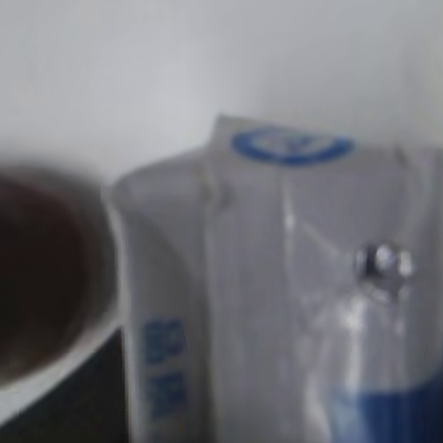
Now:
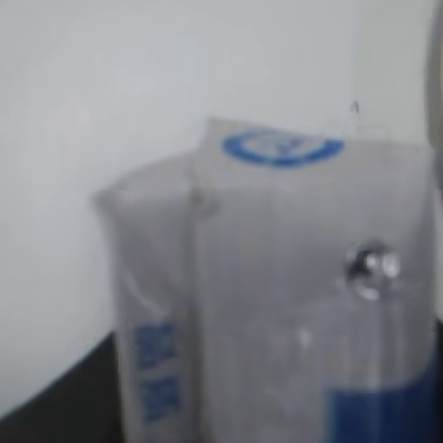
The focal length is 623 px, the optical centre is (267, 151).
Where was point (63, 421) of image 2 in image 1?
on the gripper
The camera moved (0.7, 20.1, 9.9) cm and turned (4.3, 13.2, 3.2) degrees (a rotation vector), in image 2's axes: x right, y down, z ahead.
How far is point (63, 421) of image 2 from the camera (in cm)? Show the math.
Same point in image 1: it moves with the camera, so can't triangulate
Depth: about 7.1 cm
